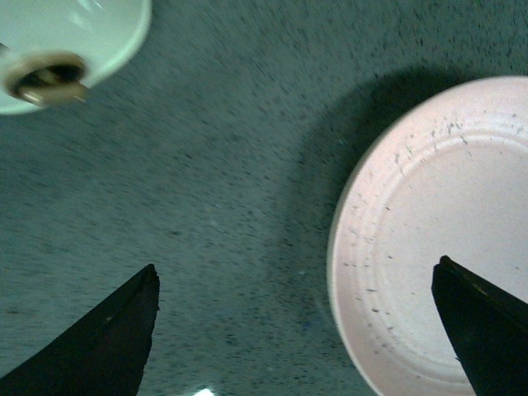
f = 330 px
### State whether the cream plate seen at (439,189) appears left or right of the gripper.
Right.

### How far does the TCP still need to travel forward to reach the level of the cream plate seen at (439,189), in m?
0.12 meters.

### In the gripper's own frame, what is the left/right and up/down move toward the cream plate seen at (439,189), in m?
0.11 meters right / 0.03 meters down.

